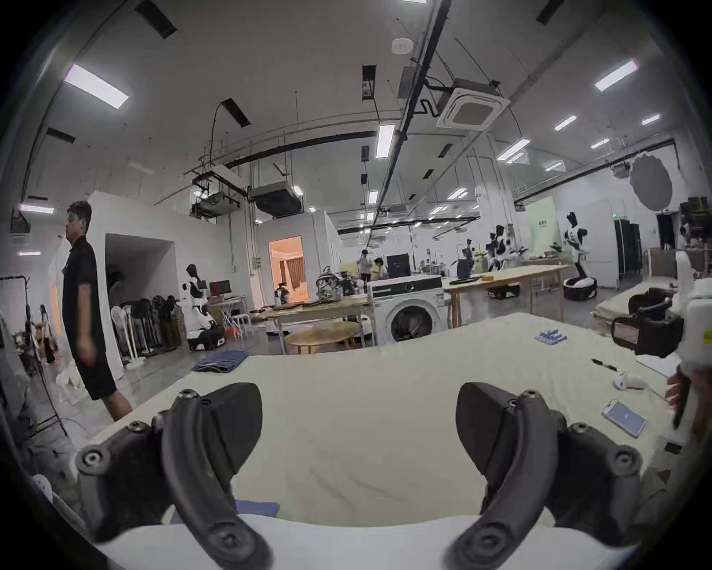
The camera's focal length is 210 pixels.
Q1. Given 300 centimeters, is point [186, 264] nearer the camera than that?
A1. no

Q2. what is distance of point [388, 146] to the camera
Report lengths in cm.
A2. 372 centimeters

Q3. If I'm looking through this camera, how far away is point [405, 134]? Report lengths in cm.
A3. 361 centimeters

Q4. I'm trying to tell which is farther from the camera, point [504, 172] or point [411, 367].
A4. point [504, 172]

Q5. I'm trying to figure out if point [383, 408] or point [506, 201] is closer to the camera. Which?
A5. point [383, 408]

